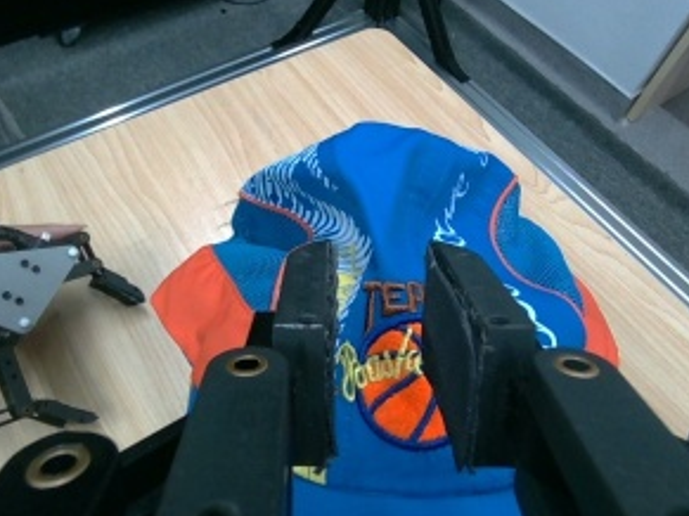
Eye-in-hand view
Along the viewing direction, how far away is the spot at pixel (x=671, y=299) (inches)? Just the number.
18.2

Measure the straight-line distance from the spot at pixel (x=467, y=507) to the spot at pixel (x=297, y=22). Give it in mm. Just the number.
1539

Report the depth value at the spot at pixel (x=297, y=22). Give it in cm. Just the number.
147.0

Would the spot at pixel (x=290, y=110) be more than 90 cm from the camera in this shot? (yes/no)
no

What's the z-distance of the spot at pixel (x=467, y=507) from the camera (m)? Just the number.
0.133

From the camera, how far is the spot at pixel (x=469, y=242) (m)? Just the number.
0.189

